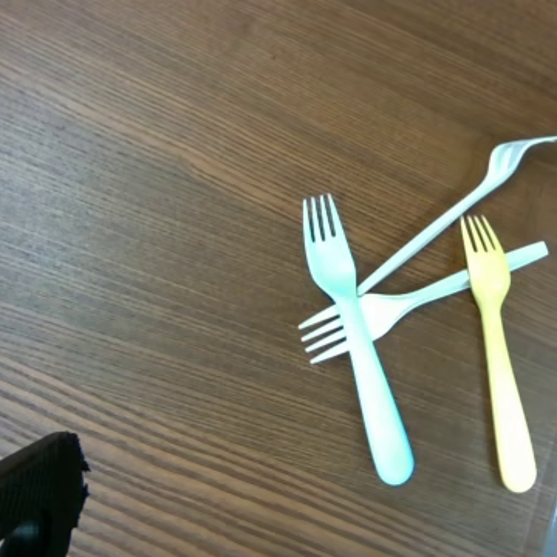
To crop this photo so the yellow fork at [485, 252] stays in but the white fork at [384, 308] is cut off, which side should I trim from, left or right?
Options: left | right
left
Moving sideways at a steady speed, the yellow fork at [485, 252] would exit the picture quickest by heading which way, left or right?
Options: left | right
right
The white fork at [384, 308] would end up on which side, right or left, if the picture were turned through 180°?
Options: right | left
left
